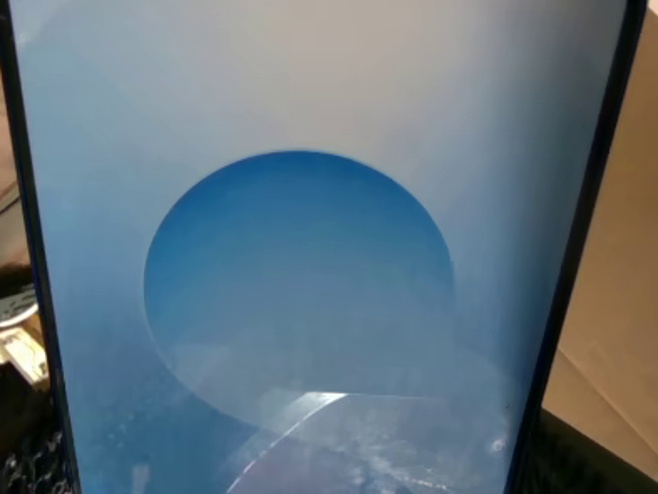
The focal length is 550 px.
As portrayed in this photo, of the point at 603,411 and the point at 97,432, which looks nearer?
the point at 97,432

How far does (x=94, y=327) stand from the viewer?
0.077 m

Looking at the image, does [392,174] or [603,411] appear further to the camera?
[603,411]

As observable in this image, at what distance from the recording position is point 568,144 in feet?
0.224

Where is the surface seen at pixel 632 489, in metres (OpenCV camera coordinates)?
(0.035, 0.029, 0.066)

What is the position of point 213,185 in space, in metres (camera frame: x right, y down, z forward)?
(-0.015, -0.008, 0.070)

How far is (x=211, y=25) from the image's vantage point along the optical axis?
2.46 inches

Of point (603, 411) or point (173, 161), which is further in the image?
point (603, 411)

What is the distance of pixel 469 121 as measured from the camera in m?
0.067

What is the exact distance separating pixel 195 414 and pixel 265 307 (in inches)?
0.87

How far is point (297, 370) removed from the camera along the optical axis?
8.1cm

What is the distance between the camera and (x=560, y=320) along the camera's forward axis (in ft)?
0.257

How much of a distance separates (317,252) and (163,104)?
1.08 inches

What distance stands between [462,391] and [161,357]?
1.77 inches

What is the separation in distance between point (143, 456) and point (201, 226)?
0.041m

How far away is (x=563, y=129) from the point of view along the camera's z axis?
6.8cm

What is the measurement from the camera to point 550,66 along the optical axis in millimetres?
65

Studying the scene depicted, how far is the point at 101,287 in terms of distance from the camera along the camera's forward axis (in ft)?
0.245

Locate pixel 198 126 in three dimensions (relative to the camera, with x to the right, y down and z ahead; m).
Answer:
(-0.016, -0.015, 0.067)

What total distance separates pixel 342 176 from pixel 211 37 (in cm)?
2.3
